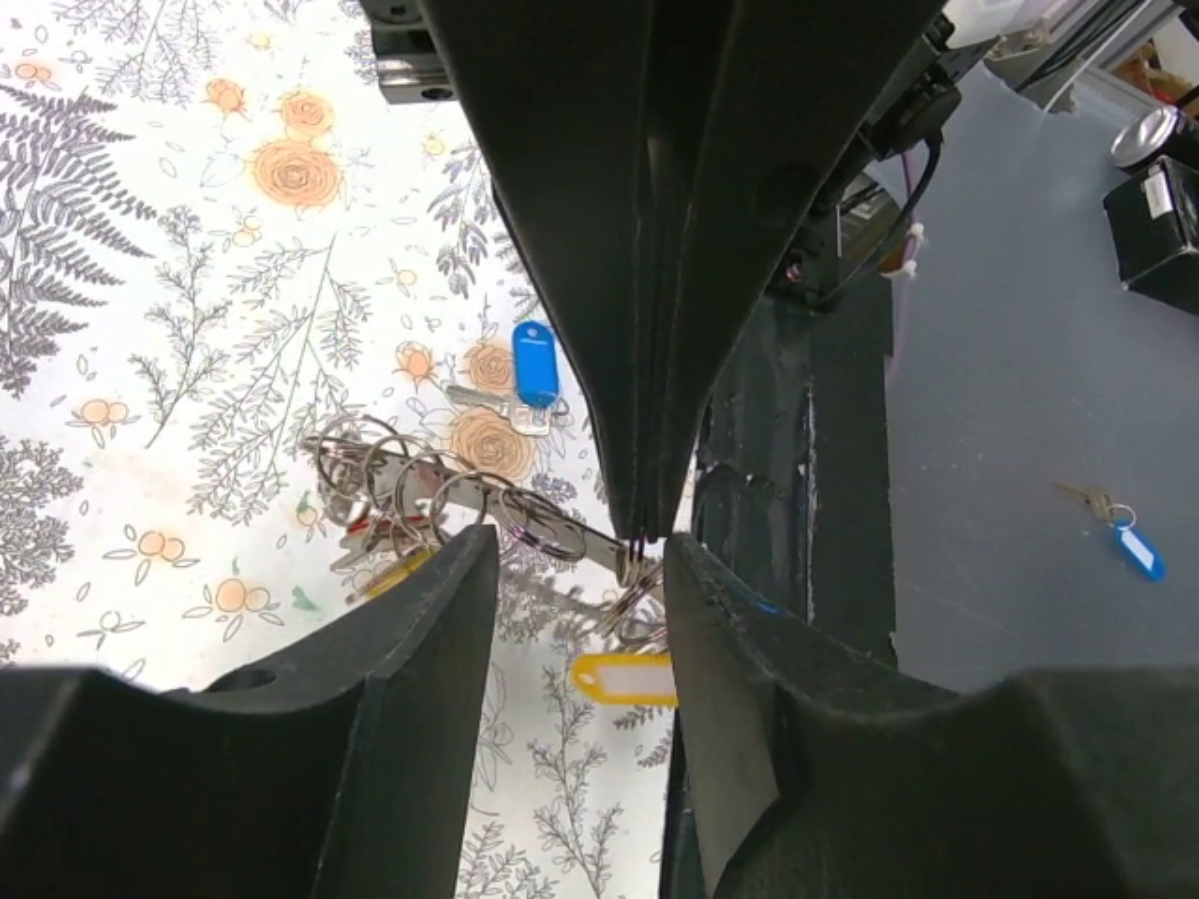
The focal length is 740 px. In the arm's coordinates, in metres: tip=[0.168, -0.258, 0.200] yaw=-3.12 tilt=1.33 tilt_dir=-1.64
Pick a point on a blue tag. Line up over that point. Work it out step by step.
Blue tag: at (534, 354)
Spot straight below the gripper: (578, 545)
Gap right in the image ≈ 0.034 m (measured in the arm's xy plane; from this camera angle, the point appears left of the landing spot)
Gap up in the image ≈ 0.156 m
Image right, in the arm's axes = (cos(yaw), sin(yaw)) = (cos(-3.12), sin(-3.12)) = (-1.000, -0.022)
Image up, in the arm's axes = (-sin(yaw), cos(yaw)) = (0.022, -1.000)
Move = gap right · image right + gap up · image up = 0.034 · (-1.000, -0.022) + 0.156 · (0.022, -1.000) = (-0.031, -0.157) m
New position = tip + move = (0.168, -0.258) + (-0.031, -0.157) = (0.137, -0.415) m
Distance to move = √((-0.031)² + (-0.157)²) = 0.160 m
Lined up to begin with (within 0.02 m)? 0.160 ≥ 0.02, so no
